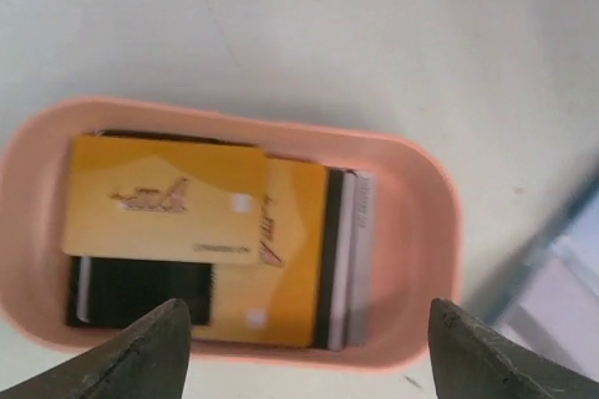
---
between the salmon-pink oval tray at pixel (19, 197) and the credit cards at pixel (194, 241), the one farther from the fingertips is the salmon-pink oval tray.
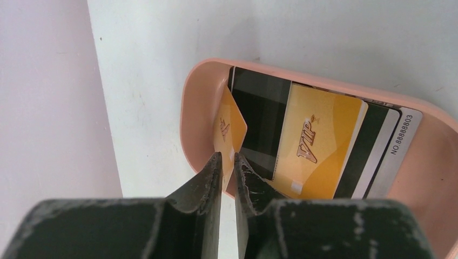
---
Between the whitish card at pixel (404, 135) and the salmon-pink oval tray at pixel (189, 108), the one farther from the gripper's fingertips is the whitish card.
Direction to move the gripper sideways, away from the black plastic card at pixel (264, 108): left.
